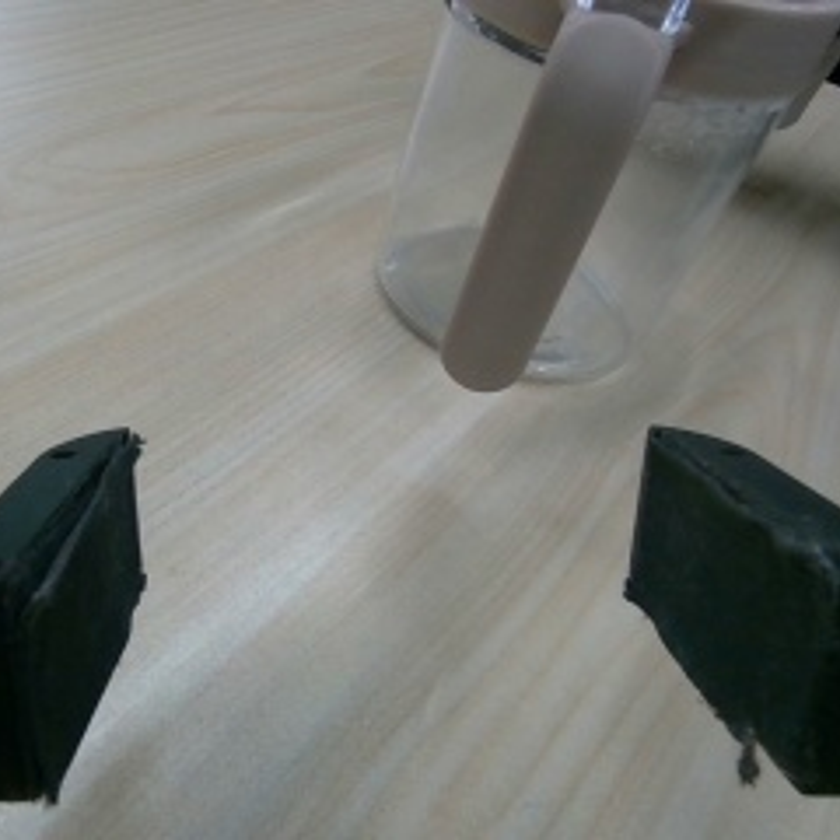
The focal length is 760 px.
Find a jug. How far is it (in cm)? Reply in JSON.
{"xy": [579, 155], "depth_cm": 11.9}
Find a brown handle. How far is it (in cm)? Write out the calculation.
Pixel: (610, 54)
Endpoints: (501, 182), (591, 221)
Size in the image = √((591 − 501)² + (221 − 182)²) = 98 px
True size ≈ 1.6 cm
Distance = focal length × true size / size in the image = 760 × 1.6 / 98 = 12.4 cm
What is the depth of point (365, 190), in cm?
24.9
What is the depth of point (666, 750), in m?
0.13
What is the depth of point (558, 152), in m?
0.12
